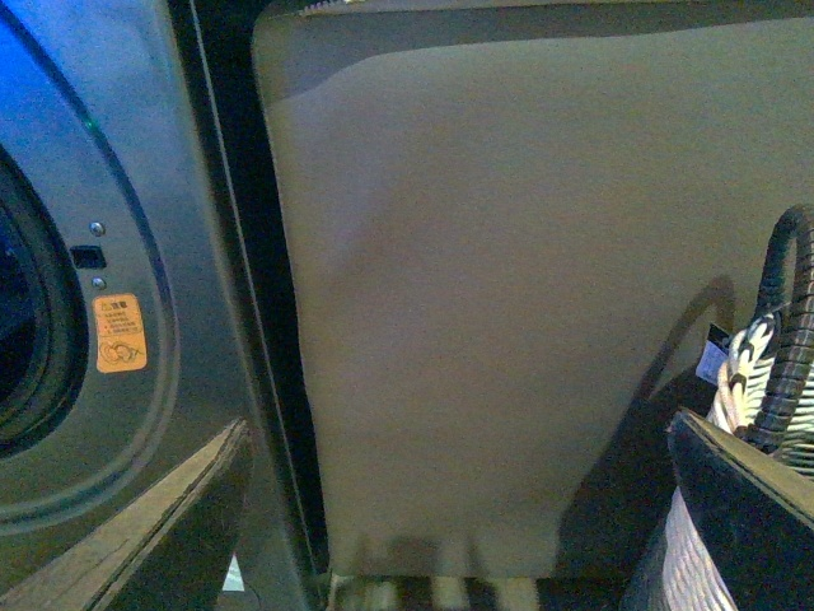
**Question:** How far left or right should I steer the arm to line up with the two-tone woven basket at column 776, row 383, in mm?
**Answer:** right 141 millimetres

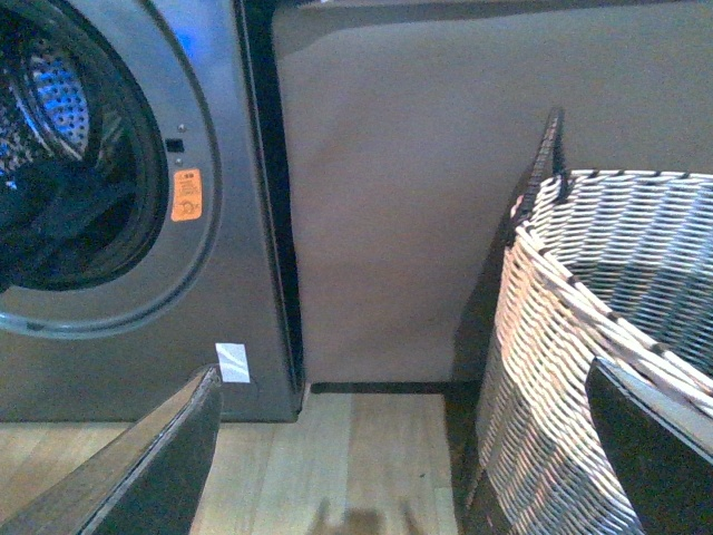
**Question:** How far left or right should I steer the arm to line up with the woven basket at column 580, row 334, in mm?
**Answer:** right 134 millimetres

